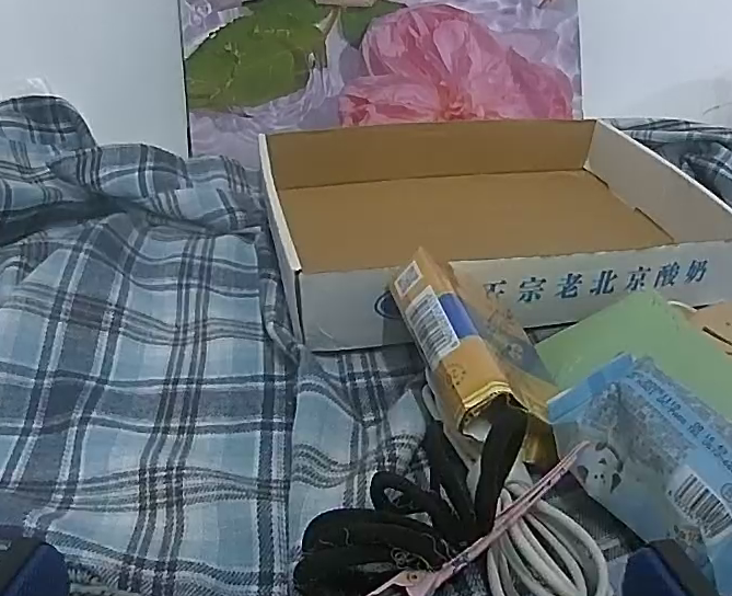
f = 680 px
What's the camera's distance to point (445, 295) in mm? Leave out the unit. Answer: 237
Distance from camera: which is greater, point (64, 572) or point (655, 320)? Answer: point (655, 320)
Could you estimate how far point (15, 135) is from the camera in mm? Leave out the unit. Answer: 398
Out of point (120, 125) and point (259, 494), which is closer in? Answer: point (259, 494)
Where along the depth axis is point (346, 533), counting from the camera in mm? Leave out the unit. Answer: 154
